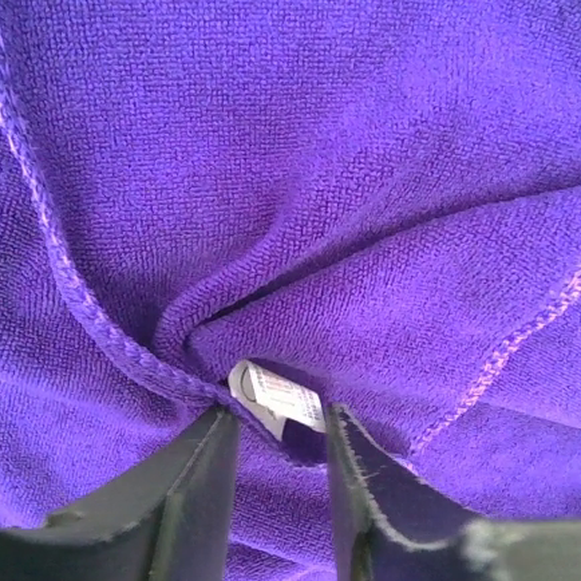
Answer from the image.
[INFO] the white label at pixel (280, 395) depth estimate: 5 inches
